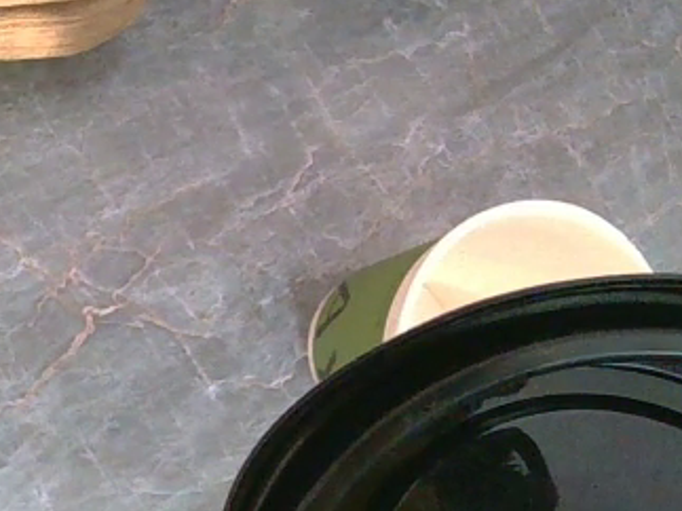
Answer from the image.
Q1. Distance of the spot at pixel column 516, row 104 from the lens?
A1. Its depth is about 36.7 centimeters.

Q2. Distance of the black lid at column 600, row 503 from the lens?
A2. Its depth is about 10.4 centimeters.

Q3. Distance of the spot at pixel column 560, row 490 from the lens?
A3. Its depth is about 10.3 centimeters.

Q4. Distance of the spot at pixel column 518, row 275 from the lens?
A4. Its depth is about 25.0 centimeters.

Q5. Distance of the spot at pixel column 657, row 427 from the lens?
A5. Its depth is about 10.1 centimeters.

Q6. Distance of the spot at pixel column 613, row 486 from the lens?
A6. Its depth is about 10.3 centimeters.

